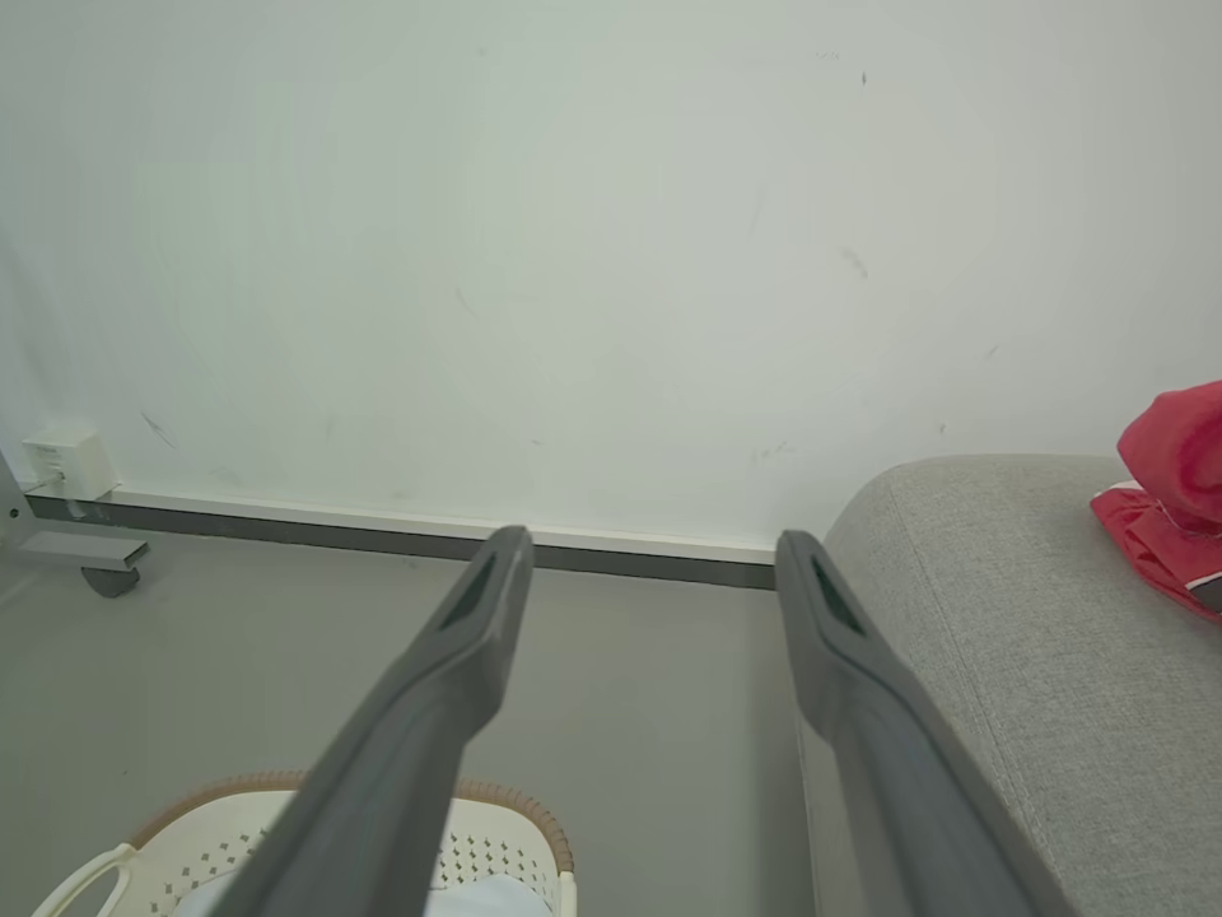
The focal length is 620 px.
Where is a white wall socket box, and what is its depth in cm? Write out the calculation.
Location: (66, 447)
Opposite edges: (54, 427), (87, 499)
Size in the image = √((87 − 54)² + (499 − 427)²) = 79 px
True size ≈ 10.8 cm
Distance from the camera = focal length × true size / size in the image = 620 × 10.8 / 79 = 84.8 cm
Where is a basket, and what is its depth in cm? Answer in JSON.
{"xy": [196, 842], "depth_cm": 42.3}
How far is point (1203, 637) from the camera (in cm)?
27.8
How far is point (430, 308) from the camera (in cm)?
71.6
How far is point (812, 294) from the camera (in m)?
0.659
